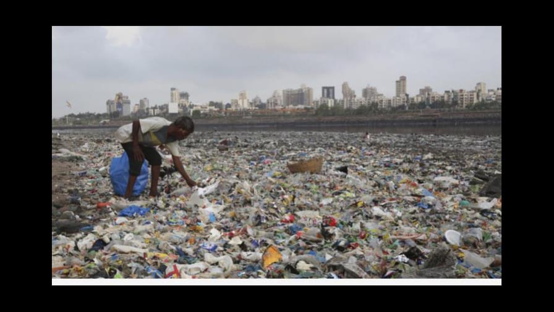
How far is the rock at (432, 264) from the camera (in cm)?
249.2
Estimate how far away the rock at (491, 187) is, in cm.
381.8
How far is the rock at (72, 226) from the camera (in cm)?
303.9
